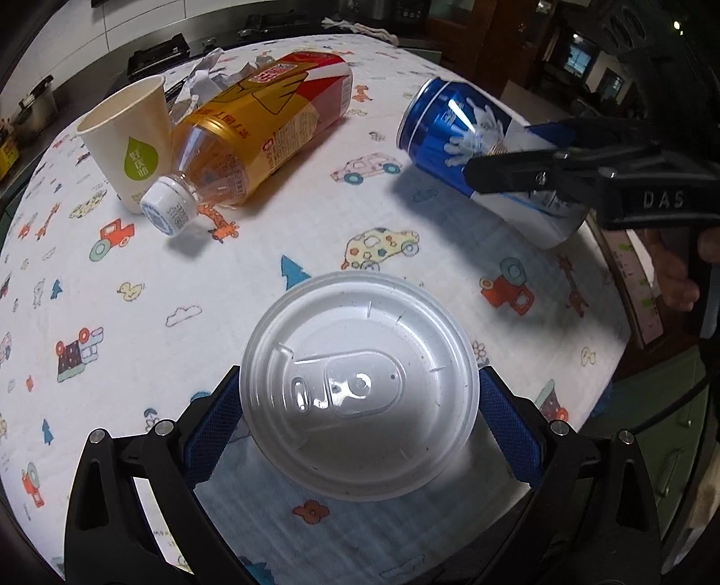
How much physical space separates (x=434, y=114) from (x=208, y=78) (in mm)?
193

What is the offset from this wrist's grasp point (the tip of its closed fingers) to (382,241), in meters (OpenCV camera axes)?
(0.011, -0.062, 0.025)

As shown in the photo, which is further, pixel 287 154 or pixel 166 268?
pixel 287 154

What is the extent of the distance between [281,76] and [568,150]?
6.41 inches

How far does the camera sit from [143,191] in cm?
13.0

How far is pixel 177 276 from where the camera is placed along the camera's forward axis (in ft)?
0.426

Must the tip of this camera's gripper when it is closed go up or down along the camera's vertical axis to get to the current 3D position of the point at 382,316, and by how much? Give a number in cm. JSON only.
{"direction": "up", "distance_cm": 2.3}

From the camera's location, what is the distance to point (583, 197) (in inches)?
2.82

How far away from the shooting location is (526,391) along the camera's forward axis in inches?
4.82

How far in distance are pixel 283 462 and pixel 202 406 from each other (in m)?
0.036

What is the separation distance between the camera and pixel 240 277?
0.443 ft

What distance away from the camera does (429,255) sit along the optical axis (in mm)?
155

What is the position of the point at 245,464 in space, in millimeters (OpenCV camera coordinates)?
(-50, 74, 94)

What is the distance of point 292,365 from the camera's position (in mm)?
110

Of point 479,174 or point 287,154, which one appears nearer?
point 479,174

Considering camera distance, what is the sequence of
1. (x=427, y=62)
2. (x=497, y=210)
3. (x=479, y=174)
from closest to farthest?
(x=479, y=174) → (x=497, y=210) → (x=427, y=62)

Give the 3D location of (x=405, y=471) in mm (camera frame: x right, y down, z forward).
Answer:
(17, 70, 90)

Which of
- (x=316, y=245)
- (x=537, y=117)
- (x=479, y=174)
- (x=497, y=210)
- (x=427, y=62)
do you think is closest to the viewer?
(x=479, y=174)

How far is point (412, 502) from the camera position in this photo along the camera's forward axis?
3.66 inches

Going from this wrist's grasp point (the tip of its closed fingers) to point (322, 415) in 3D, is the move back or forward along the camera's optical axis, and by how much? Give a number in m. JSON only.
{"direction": "back", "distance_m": 0.028}

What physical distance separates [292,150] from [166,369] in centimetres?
14.7

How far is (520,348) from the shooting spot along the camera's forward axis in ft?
0.439

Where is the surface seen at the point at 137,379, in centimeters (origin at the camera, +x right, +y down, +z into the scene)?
(-11.4, 4.5, 10.1)

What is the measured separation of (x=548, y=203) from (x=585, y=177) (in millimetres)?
42

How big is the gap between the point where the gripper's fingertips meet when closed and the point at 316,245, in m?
0.068

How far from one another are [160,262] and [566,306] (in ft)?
0.854

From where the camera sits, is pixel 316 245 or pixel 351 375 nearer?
pixel 351 375
